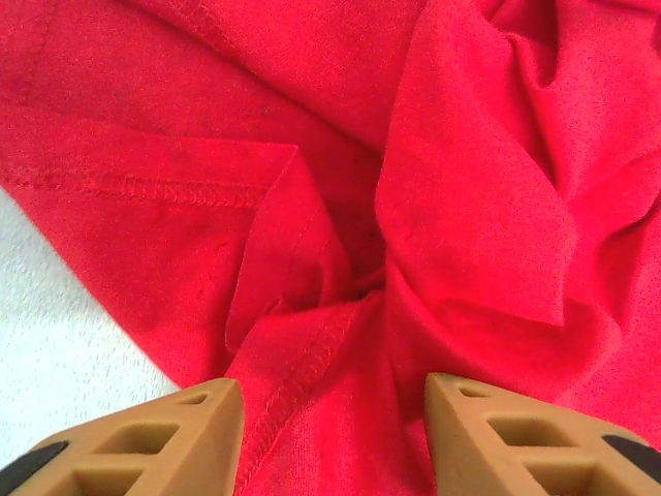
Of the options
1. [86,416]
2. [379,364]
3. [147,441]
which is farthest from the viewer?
[86,416]

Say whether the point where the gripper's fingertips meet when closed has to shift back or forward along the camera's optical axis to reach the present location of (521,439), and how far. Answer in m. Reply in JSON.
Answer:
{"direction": "back", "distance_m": 0.021}

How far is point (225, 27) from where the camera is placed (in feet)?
0.316

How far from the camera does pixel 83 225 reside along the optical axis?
11.0cm

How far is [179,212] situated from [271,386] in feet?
0.178

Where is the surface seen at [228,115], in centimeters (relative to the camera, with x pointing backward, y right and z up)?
(-11.0, -2.7, 3.6)

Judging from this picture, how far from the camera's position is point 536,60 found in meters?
0.080

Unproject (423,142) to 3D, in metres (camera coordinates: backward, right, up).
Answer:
(-0.083, 0.020, 0.021)

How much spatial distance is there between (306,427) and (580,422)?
0.054 metres

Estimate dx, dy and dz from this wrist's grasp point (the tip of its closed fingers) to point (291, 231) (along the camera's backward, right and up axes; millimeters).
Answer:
(-11, -10, 38)

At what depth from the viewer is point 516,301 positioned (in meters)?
0.077

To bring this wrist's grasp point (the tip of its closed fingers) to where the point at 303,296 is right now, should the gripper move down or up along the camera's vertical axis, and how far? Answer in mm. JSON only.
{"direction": "up", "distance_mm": 21}

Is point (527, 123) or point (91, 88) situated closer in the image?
point (527, 123)

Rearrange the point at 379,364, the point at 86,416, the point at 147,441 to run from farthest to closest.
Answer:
the point at 86,416 > the point at 379,364 > the point at 147,441

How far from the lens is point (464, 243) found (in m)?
0.079

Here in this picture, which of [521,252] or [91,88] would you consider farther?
[91,88]

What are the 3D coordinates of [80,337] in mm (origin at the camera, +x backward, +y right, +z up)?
(-116, -72, -27)

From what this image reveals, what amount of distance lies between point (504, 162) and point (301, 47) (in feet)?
0.178

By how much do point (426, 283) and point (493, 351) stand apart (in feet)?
0.063

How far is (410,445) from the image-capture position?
0.293 feet

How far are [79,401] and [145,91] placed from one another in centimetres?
9.2

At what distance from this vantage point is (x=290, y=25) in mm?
95

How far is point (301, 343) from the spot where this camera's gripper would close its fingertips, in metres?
0.013

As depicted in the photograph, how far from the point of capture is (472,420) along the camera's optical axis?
6.9 cm

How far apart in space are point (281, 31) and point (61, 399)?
0.120 m

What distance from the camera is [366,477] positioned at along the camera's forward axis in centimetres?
9.0
